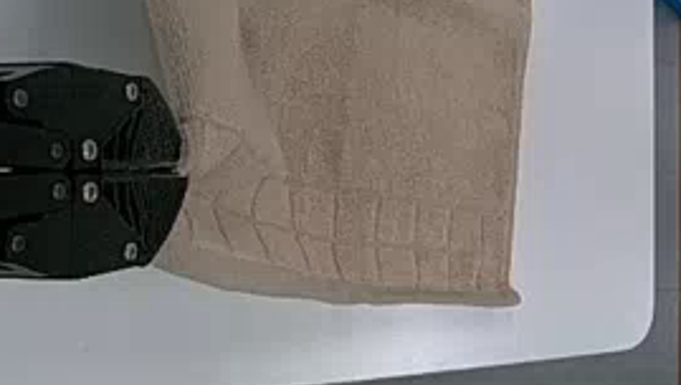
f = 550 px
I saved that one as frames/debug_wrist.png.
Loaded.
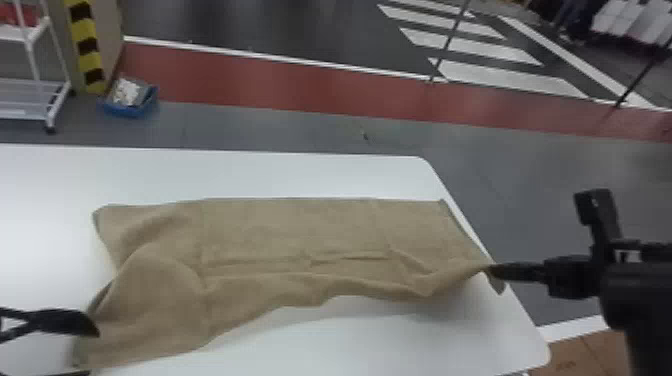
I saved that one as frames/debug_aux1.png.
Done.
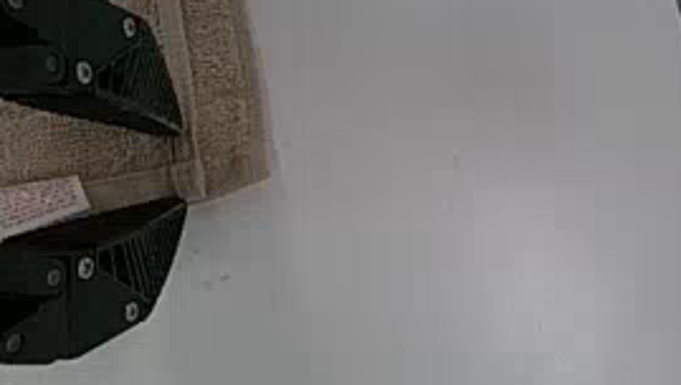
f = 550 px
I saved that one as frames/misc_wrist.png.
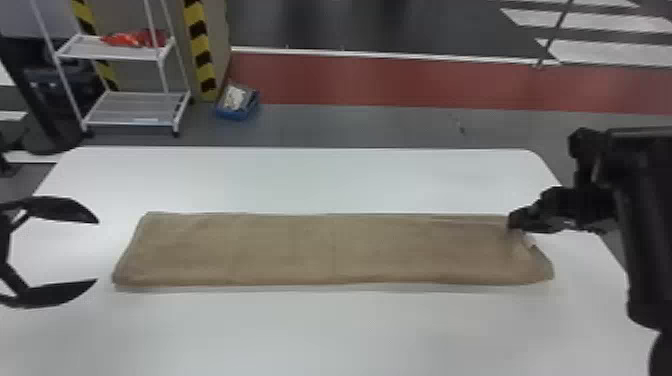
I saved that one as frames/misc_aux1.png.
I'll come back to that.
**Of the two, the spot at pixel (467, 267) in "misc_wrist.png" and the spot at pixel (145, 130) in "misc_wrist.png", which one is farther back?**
The spot at pixel (467, 267) in "misc_wrist.png" is the farther one.

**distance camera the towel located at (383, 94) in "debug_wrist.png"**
Close to 0.345 m.

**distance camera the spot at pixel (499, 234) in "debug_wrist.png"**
Somewhere near 0.388 m.

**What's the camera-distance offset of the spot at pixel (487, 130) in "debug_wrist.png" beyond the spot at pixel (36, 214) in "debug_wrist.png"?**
0.243 m behind.

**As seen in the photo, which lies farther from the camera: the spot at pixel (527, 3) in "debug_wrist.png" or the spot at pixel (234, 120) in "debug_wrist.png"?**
The spot at pixel (527, 3) in "debug_wrist.png", it's more distant.

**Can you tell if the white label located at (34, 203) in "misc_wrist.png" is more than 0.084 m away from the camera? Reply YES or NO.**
YES.

